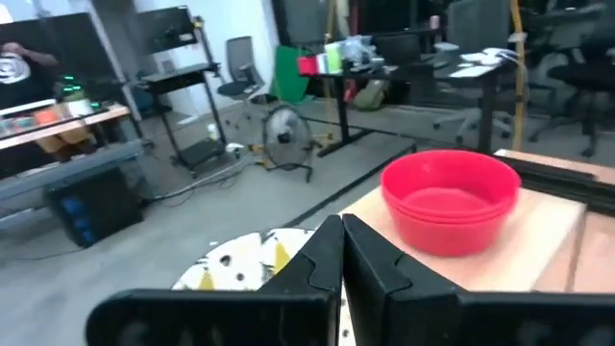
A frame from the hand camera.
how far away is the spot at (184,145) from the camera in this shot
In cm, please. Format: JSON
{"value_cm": 367.0}
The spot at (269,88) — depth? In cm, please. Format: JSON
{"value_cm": 453.9}
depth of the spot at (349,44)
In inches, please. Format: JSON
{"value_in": 105.7}
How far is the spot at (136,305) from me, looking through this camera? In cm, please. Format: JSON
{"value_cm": 3.4}
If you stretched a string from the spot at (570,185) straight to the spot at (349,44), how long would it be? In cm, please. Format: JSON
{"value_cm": 241.6}
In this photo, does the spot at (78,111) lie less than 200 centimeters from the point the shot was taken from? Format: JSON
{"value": false}
